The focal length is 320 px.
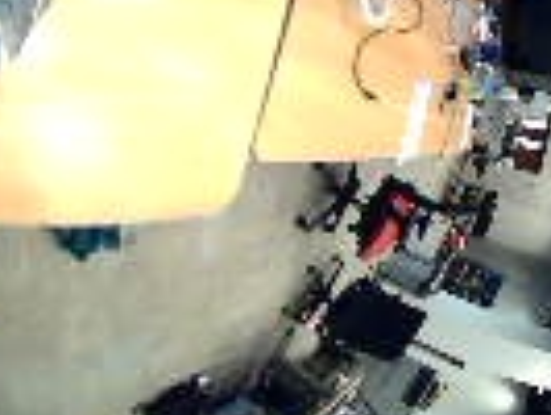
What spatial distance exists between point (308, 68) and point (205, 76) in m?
0.206

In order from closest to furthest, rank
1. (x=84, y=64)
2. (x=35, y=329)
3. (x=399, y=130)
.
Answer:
1. (x=84, y=64)
2. (x=399, y=130)
3. (x=35, y=329)

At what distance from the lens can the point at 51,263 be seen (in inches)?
43.25

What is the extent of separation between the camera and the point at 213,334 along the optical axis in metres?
2.126

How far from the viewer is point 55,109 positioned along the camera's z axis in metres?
0.153

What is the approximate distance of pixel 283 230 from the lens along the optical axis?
2138 millimetres

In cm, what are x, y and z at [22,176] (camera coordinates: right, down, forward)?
(-14.7, -0.5, 15.9)

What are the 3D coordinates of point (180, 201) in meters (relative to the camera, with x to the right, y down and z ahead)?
(-0.076, -0.002, 0.262)

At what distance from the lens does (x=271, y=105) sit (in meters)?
0.359

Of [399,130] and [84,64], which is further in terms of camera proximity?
[399,130]

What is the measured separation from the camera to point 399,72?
0.620m

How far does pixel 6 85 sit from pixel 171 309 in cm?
174.4

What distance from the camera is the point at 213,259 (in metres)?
1.760

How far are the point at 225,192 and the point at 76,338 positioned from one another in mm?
1489

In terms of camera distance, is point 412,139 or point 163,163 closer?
point 163,163

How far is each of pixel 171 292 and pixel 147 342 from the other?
1.158 ft

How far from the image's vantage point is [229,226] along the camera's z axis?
1731mm

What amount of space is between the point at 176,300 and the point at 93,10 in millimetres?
1730

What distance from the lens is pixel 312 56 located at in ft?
1.245

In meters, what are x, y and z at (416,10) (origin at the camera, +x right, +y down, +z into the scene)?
(0.338, -0.398, 0.603)

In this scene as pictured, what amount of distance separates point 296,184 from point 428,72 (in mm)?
1281

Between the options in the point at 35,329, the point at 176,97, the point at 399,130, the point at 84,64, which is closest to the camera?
the point at 84,64
